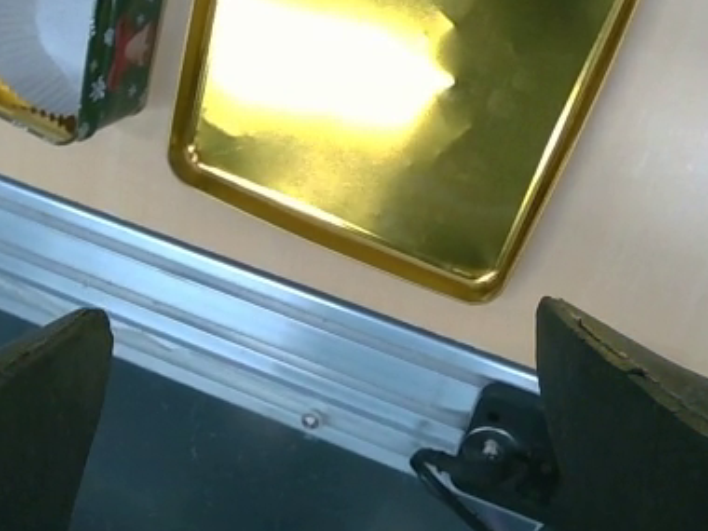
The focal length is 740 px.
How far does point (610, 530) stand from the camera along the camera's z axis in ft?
0.359

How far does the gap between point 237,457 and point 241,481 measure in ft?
0.060

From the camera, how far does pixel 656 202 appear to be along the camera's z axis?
312mm

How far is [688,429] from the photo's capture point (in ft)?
0.274

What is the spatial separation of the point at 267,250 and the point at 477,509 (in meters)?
0.178

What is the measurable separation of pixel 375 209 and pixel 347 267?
0.122 ft

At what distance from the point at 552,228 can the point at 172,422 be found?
0.852 feet

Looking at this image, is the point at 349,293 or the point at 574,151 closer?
the point at 574,151

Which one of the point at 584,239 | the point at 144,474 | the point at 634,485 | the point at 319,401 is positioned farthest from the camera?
the point at 144,474

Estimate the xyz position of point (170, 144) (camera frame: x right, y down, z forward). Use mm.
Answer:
(-90, -59, 356)

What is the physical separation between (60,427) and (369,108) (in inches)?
9.28

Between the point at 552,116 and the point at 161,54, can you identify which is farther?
the point at 161,54

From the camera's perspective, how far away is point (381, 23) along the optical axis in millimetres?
312

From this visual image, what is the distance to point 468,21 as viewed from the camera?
301 millimetres

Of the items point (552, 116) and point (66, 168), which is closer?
point (552, 116)

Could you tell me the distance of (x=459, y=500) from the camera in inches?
15.26

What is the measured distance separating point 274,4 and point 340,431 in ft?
0.759

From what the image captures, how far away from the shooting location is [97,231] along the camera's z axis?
408 millimetres

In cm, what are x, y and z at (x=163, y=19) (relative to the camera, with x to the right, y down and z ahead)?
(-9.0, -11.6, 34.0)

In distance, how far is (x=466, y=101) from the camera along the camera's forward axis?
1.036 feet

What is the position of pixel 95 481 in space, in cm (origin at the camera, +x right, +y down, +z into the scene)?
(-17.3, 14.5, 49.8)

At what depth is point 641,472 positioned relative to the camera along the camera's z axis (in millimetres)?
97

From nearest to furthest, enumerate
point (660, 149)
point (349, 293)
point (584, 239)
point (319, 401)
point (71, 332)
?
point (71, 332) → point (660, 149) → point (584, 239) → point (349, 293) → point (319, 401)
